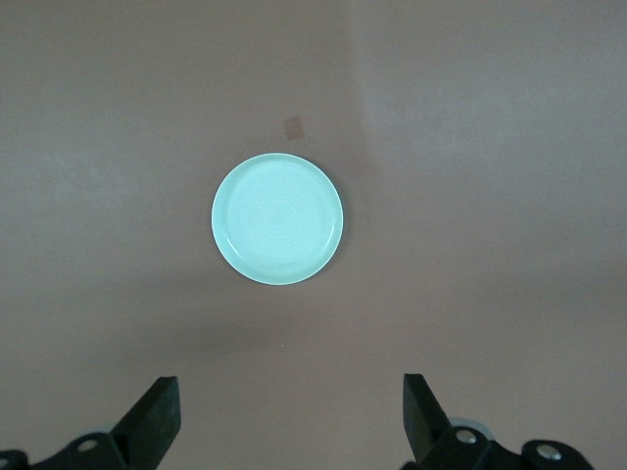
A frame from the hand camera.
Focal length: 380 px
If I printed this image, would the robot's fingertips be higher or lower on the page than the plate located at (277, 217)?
In the image, the robot's fingertips appear lower than the plate located at (277, 217).

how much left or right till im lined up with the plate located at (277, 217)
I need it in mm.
Close to 46 mm left.

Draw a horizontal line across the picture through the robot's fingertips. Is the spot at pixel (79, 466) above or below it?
The spot at pixel (79, 466) appears below the robot's fingertips in the picture.

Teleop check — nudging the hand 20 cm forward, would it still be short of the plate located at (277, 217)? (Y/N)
Y

